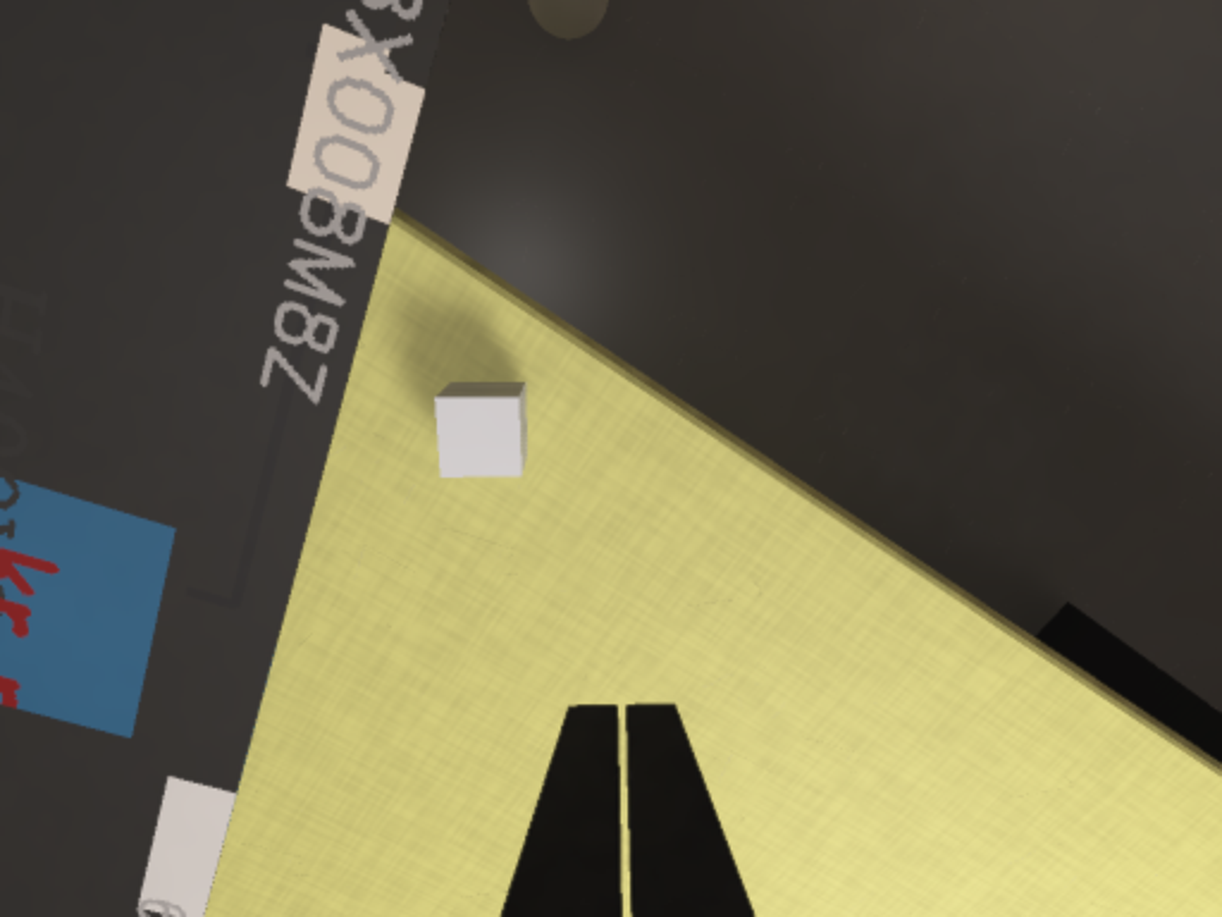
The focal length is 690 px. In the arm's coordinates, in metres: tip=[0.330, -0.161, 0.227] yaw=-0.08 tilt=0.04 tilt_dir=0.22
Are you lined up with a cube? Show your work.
Cube: pixel (483, 428)
Going straight down, the gripper lands at: (599, 448)
Offset right in the picture ≈ -0.033 m
Offset up in the picture ≈ 0.014 m
Picture right, in the arm's axes = (cos(yaw), sin(yaw)) = (cos(-0.08), sin(-0.08)) = (0.997, -0.080)
Picture up, in the arm's axes = (-sin(yaw), cos(yaw)) = (0.080, 0.997)
Move = offset right × picture right + offset up × picture up = -0.033 × (0.997, -0.080) + 0.014 × (0.080, 0.997) = (-0.032, 0.017) m
Goal = tip + move = (0.330, -0.161) + (-0.032, 0.017) = (0.298, -0.144) m
Length of the move = √((-0.032)² + 0.017²) = 0.036 m
Lined up (within 0.02 m)? 0.036 ≥ 0.02, so no
